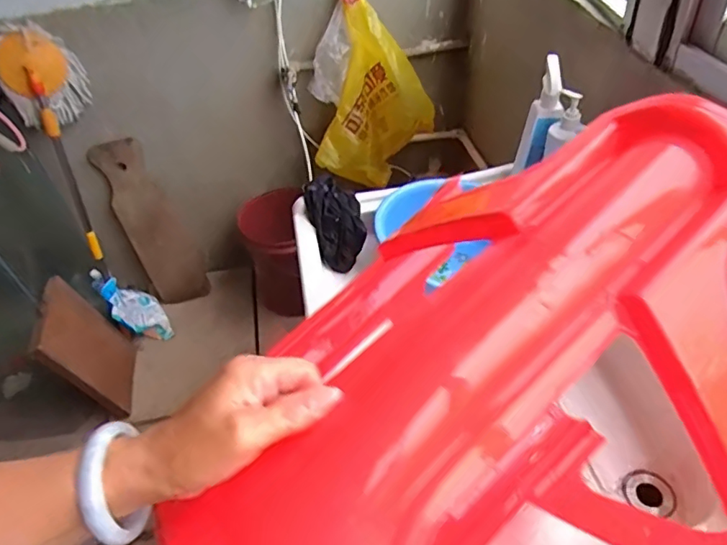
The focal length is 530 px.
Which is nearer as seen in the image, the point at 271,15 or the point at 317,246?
the point at 317,246

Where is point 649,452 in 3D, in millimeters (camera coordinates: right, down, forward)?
(419, 264, 779)

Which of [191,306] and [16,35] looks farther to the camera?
[191,306]

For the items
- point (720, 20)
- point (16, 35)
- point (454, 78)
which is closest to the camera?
point (720, 20)

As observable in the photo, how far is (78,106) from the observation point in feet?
5.593

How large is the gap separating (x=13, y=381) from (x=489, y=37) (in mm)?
1989

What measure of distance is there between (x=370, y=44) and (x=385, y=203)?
808 mm

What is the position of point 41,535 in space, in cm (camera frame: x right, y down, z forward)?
(-18.8, 15.4, 31.1)

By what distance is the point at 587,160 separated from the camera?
40.5 centimetres

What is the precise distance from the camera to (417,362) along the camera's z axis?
31.4 centimetres

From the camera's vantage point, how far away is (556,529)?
0.738m

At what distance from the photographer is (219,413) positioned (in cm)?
30.0

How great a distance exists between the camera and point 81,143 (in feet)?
5.764

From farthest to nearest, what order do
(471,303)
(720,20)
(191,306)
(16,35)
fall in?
1. (191,306)
2. (16,35)
3. (720,20)
4. (471,303)

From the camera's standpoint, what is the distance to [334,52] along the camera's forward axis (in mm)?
1617

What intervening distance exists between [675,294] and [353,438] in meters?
0.219

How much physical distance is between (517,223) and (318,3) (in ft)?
4.909

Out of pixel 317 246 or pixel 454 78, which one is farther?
pixel 454 78

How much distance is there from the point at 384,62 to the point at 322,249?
0.829 m

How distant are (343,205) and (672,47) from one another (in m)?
0.625

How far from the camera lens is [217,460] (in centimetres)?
29.2

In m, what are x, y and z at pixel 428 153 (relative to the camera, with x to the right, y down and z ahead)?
(0.247, -0.452, 2.017)

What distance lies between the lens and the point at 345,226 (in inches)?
41.45
